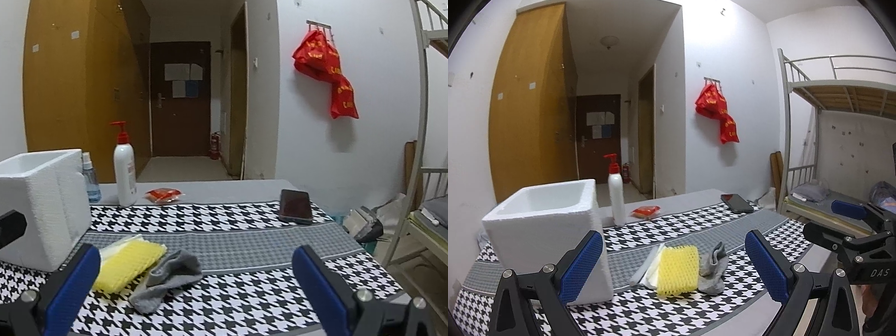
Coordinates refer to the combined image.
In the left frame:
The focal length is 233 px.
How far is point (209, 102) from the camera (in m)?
3.851
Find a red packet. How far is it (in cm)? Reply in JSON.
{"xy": [164, 195], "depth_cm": 54.4}
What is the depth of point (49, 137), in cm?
146.3
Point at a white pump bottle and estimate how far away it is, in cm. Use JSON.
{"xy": [124, 173], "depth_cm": 51.0}
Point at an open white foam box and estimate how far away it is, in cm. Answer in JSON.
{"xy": [37, 206], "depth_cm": 26.5}
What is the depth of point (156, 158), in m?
4.036
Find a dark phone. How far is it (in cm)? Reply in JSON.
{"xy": [295, 207], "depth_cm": 49.9}
